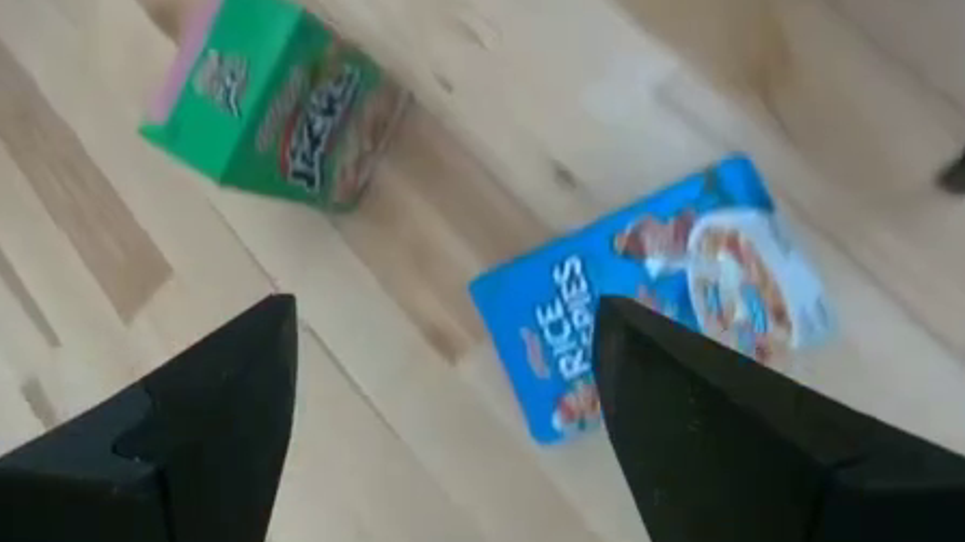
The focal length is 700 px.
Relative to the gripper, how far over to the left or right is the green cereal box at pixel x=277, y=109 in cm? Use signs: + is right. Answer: -5.1
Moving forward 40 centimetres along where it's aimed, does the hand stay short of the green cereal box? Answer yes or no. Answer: No
